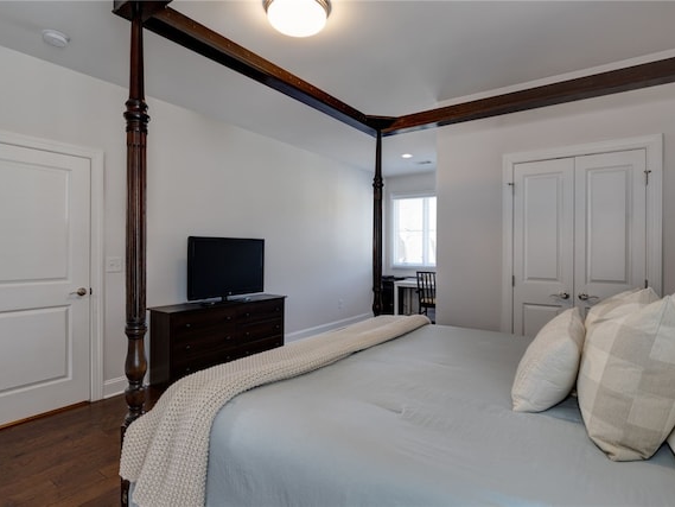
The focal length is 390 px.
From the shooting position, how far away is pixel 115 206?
3.23 meters

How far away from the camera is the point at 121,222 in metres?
3.25

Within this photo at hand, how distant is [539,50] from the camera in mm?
2621

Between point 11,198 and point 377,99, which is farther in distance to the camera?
point 377,99

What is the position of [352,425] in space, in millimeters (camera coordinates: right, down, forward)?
(44, 490, 1108)

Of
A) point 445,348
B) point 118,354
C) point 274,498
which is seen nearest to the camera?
point 274,498

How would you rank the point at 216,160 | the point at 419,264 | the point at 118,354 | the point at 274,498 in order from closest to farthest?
the point at 274,498 → the point at 118,354 → the point at 216,160 → the point at 419,264

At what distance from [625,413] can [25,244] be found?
11.4ft

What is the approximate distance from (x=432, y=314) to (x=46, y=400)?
4.45 meters

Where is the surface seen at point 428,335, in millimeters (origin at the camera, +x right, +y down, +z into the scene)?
(545, 488, 2321)

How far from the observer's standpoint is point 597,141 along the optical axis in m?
2.89

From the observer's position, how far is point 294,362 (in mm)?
1525

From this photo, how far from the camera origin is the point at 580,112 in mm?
2956

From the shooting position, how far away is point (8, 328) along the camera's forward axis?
8.83 ft

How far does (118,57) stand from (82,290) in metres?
1.75

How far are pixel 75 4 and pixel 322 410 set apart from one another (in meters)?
2.54

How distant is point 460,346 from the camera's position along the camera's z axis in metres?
2.07

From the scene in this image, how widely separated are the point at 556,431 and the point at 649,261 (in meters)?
2.27

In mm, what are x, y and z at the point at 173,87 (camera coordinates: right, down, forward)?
(-1362, -1382, 3243)

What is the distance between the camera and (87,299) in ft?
10.1

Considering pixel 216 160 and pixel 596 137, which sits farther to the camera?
pixel 216 160

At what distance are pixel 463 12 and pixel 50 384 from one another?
146 inches

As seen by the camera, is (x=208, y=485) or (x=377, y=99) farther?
(x=377, y=99)
